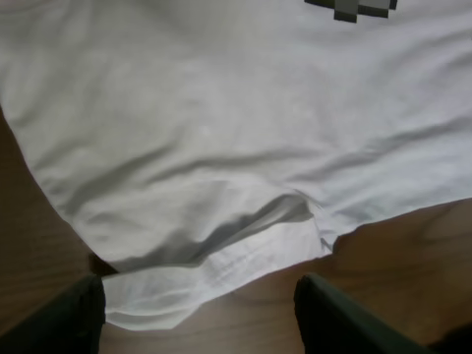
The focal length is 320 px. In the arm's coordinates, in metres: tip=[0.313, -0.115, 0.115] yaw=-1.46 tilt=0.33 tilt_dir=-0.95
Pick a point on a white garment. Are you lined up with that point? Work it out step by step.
White garment: pixel (236, 127)
Where the gripper would land: (146, 174)
Gap right in the picture ≈ 0.062 m
Gap up in the picture ≈ 0.028 m
Picture right, in the arm's axes = (cos(yaw), sin(yaw)) = (cos(-1.46), sin(-1.46)) = (0.111, -0.994)
Picture up, in the arm's axes = (-sin(yaw), cos(yaw)) = (0.994, 0.111)
Move = gap right × picture right + gap up × picture up = 0.062 × (0.111, -0.994) + 0.028 × (0.994, 0.111) = (0.035, -0.059) m
Goal = tip + move = (0.313, -0.115) + (0.035, -0.059) = (0.348, -0.174) m
Length of the move = √(0.035² + (-0.059)²) = 0.069 m
Lined up (within 0.02 m)? 0.069 ≥ 0.02, so no
